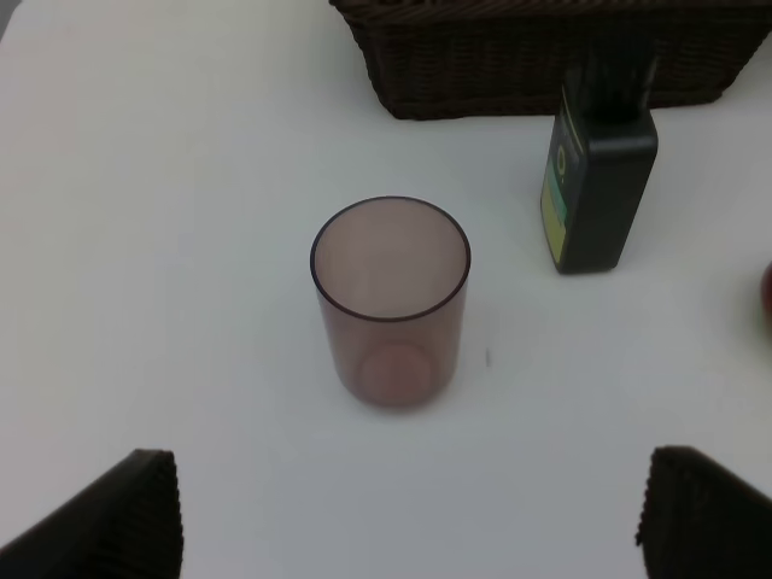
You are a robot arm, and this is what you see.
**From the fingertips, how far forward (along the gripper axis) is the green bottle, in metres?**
That'd be 0.264 m.

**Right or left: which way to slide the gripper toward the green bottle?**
Right, judging by the image.

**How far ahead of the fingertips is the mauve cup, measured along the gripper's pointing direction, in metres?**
Estimated 0.241 m.

